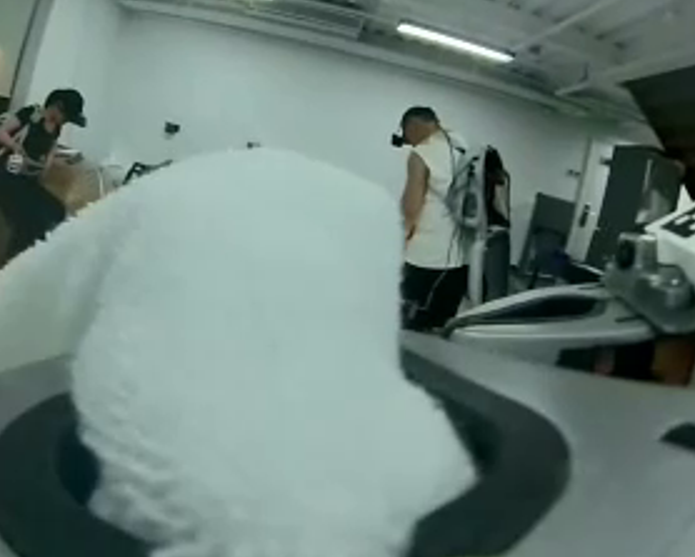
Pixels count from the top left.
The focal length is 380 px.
pixel (498, 6) range from camera	9 ft.
camera-to-pixel (161, 8) distance	10 ft.
further back: pixel (603, 171) or pixel (43, 91)	Pixel (603, 171).
sensor-to-pixel (48, 21) distance	8 ft.
